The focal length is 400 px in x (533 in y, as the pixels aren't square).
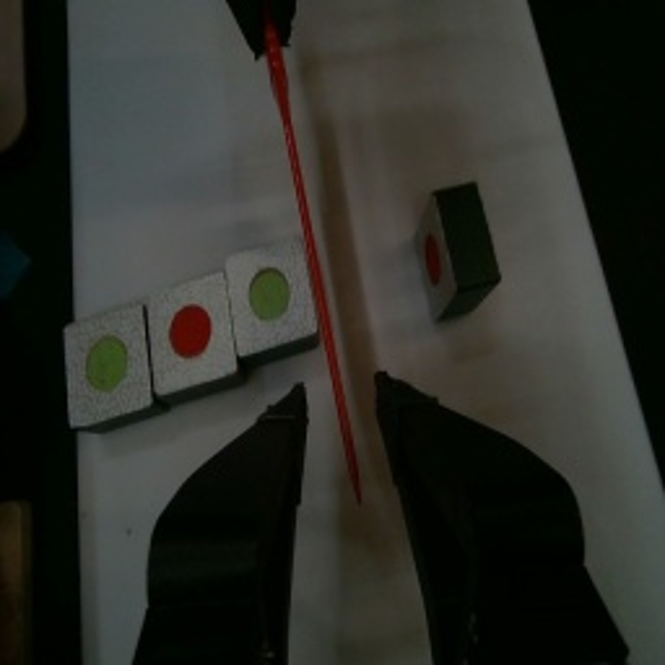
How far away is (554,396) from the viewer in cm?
19.4

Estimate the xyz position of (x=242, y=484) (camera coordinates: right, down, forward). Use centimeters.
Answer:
(-1.9, 2.3, 8.4)

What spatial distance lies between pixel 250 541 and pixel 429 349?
0.468 ft

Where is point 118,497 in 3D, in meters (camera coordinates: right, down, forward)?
(-0.100, 0.055, 0.186)

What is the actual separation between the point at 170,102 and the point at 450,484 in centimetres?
21.7

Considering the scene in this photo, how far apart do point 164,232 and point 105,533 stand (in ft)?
0.372

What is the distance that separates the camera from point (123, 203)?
211mm

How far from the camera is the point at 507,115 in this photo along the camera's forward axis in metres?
0.219

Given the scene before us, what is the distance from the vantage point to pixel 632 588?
7.05 inches

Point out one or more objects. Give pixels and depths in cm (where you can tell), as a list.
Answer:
- white board (157, 157): 21.6 cm
- three-block roll (185, 331)

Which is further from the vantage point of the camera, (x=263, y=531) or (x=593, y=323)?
(x=593, y=323)

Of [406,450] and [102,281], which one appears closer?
[406,450]

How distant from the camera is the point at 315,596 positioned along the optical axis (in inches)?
7.04

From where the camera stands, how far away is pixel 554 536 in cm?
7.3

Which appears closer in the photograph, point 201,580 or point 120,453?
point 201,580

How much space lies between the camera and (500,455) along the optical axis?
0.280 feet

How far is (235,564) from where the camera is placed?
7.1 cm

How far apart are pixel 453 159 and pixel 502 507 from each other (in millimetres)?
174
